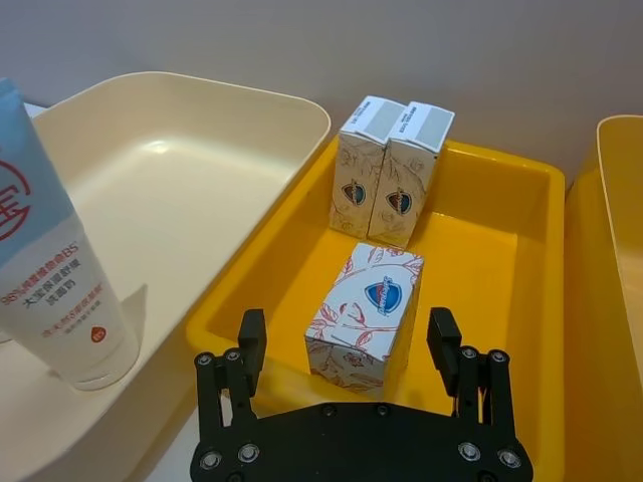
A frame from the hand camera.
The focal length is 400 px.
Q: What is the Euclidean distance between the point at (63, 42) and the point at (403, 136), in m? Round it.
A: Approximately 0.41 metres
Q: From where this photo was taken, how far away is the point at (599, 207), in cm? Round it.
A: Approximately 21 centimetres
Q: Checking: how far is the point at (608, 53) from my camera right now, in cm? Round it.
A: Approximately 25 centimetres
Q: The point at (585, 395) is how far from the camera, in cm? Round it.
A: Approximately 17 centimetres
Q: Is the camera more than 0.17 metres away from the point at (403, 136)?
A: Yes
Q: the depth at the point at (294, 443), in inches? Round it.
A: Approximately 4 inches
